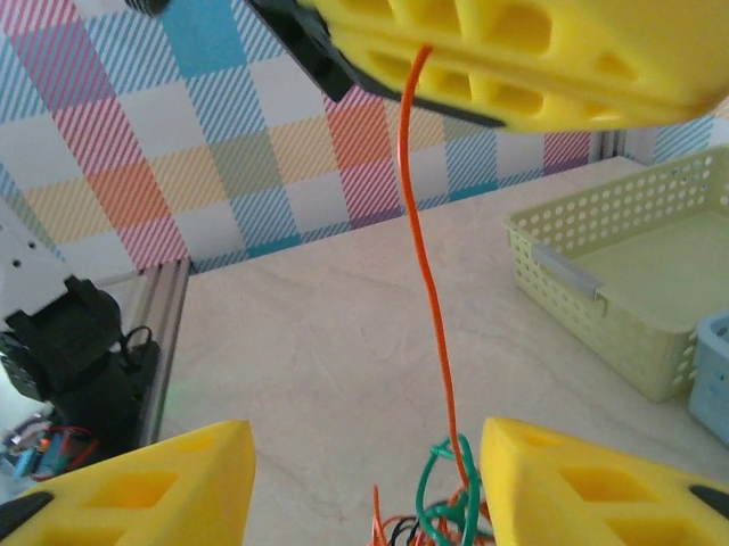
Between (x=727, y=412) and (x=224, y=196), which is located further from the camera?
(x=224, y=196)

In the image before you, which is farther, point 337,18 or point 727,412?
point 727,412

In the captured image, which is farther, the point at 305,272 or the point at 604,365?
the point at 305,272

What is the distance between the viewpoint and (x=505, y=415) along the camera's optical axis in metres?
0.358

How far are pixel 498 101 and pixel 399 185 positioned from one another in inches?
26.25

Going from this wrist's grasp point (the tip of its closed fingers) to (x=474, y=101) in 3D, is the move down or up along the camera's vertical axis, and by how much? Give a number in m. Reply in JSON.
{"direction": "up", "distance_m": 0.065}

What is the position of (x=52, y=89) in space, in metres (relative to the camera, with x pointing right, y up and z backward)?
(-0.384, 0.233, -0.556)

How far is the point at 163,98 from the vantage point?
1.929 feet

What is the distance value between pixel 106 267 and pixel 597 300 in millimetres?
672

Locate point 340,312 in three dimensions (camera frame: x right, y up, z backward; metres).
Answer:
(-0.022, -0.043, -0.514)

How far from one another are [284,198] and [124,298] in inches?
10.75

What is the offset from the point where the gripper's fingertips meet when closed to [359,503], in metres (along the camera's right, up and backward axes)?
(-0.001, -0.130, -0.229)

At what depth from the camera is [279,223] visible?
715mm

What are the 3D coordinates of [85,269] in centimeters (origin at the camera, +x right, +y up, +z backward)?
(-42.0, 0.9, -68.3)

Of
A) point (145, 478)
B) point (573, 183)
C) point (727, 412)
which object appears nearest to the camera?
point (145, 478)

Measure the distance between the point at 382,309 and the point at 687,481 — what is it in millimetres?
439

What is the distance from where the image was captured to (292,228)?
0.725m

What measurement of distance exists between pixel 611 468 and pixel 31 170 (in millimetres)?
734

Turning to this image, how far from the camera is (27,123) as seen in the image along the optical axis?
0.569 meters

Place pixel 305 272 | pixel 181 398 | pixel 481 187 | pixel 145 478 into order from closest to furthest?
pixel 145 478 < pixel 181 398 < pixel 305 272 < pixel 481 187

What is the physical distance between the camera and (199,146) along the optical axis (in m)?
0.629

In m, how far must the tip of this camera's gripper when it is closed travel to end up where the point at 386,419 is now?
0.300

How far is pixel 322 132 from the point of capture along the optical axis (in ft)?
2.158

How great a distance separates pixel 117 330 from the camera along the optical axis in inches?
15.47

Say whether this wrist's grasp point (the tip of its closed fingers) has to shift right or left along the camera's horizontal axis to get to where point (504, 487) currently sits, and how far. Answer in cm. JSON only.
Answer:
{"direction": "right", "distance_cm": 2.4}

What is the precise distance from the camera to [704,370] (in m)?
0.292

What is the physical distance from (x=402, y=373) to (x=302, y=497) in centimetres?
14.0
